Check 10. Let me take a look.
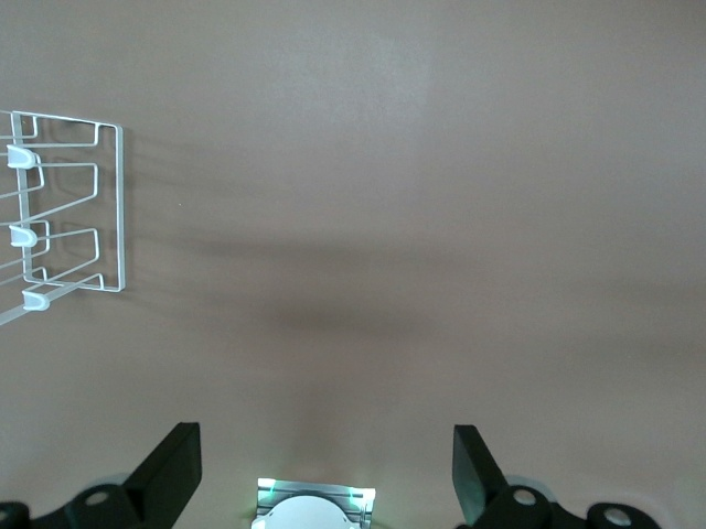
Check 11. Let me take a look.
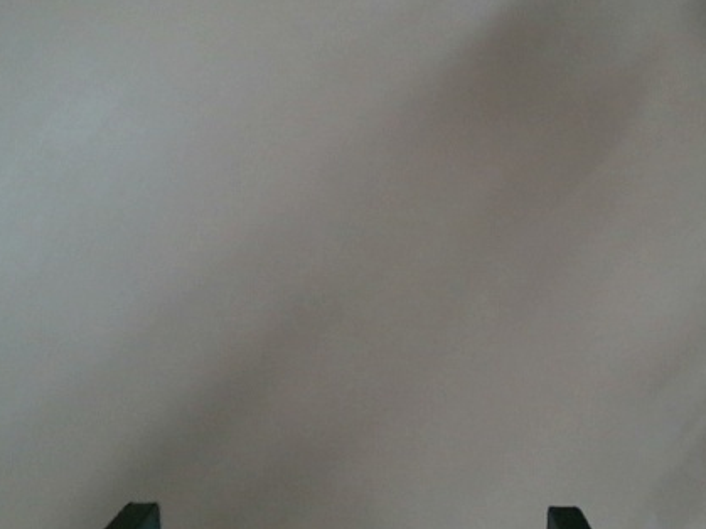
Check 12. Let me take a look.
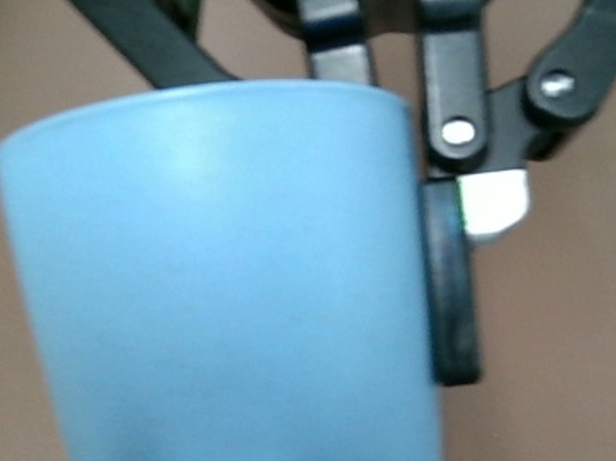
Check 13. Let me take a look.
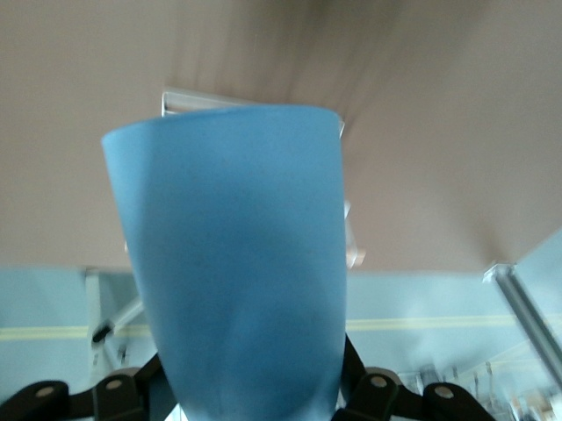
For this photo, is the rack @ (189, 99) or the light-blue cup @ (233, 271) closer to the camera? the light-blue cup
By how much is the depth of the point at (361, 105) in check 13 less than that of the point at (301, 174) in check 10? 13.5 centimeters
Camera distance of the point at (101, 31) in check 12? 13.6 centimeters
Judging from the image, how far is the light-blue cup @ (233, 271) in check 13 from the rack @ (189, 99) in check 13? 35.5 centimeters
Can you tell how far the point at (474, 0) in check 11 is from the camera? 60.8 centimeters
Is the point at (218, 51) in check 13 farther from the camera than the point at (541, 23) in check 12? nope
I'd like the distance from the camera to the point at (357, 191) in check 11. 57.4 centimeters
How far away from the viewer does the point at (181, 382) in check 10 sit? 65.6 centimeters
